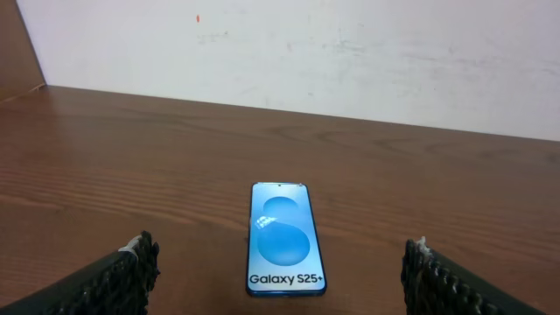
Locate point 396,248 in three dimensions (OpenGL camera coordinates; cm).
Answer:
(12.8, -10.1, -31.7)

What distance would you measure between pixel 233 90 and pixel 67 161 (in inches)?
12.66

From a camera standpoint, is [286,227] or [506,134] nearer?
[286,227]

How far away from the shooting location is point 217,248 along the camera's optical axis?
0.974 ft

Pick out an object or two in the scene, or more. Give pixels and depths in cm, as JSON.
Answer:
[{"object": "white wall", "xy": [306, 52], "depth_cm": 55.5}]

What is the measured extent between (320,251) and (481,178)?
33.3cm

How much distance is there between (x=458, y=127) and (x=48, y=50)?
2.899 feet

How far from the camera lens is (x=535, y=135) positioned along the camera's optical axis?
2.011 feet

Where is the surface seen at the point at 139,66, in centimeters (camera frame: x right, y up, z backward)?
(-29.9, 19.0, -59.1)

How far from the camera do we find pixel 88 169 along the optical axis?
388mm

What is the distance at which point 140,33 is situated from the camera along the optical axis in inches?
22.00

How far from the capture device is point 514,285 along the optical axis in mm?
288

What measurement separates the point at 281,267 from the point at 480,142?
52.4 centimetres

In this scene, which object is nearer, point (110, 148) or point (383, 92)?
point (110, 148)

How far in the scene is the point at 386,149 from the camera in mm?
514

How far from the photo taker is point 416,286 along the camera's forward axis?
0.313 ft

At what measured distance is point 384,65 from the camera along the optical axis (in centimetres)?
55.6

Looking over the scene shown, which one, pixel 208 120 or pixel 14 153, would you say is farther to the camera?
pixel 208 120
